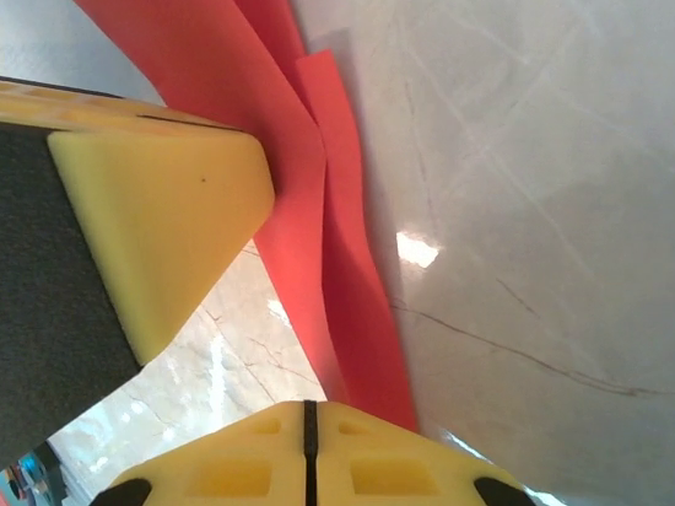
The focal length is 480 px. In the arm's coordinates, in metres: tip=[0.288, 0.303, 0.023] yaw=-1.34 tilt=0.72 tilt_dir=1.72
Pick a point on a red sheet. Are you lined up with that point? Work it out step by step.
Red sheet: pixel (201, 16)
Where the gripper would land if lowered straight down: (345, 396)
Gap right in the picture ≈ -0.031 m
Gap up in the picture ≈ 0.073 m
Picture right, in the arm's axes = (cos(yaw), sin(yaw)) = (cos(-1.34), sin(-1.34)) = (0.229, -0.973)
Picture up, in the arm's axes = (-sin(yaw), cos(yaw)) = (0.973, 0.229)
Move = gap right · picture right + gap up · picture up = -0.031 · (0.229, -0.973) + 0.073 · (0.973, 0.229) = (0.064, 0.047) m
Target = tip + move = (0.288, 0.303) + (0.064, 0.047) = (0.352, 0.350) m
Distance to move = √(0.064² + 0.047²) = 0.079 m
Lined up (within 0.02 m)? 0.079 ≥ 0.02, so no
